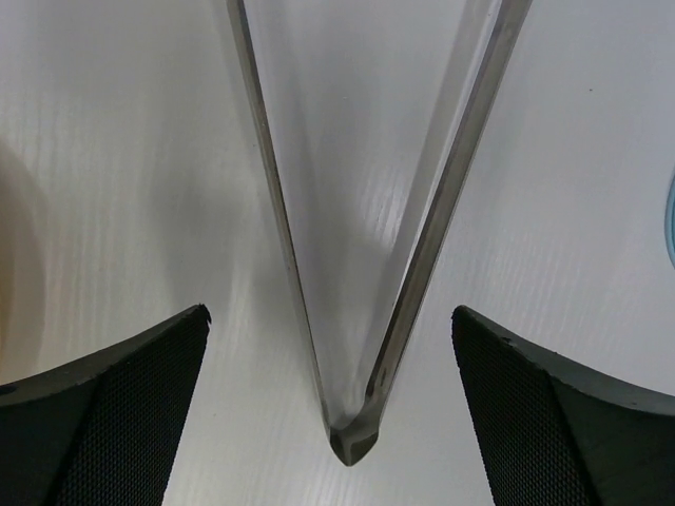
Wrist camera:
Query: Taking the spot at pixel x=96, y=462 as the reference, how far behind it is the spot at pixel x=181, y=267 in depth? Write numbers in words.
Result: Nine centimetres.
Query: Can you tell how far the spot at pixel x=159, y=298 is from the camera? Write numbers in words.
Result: Seventeen centimetres.
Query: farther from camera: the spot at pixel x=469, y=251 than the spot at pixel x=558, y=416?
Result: Yes.
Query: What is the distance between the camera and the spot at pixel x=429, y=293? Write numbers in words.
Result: Nineteen centimetres.
